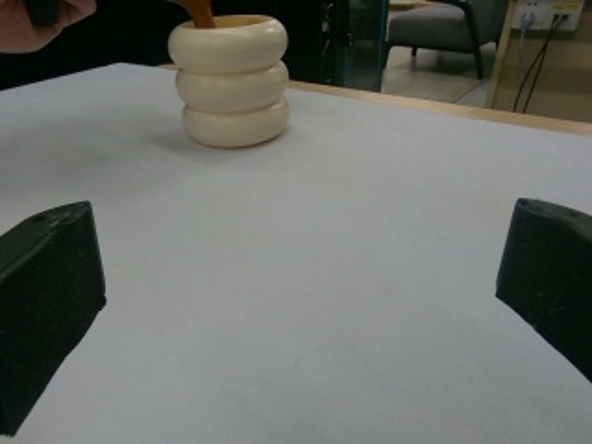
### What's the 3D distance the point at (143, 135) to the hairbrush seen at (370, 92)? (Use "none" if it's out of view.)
none

### Give a pixel on the holder, and its distance along the optical axis in inches. (Use "none" if it's out of view.)
(234, 84), 13.0 in

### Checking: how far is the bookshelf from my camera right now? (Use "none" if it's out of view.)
none

